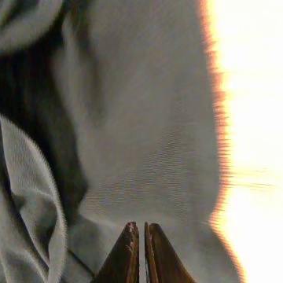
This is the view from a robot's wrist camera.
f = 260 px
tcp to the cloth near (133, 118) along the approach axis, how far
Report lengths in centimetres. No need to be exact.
Looks like 6 cm.
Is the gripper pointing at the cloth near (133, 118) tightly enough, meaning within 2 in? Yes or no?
yes
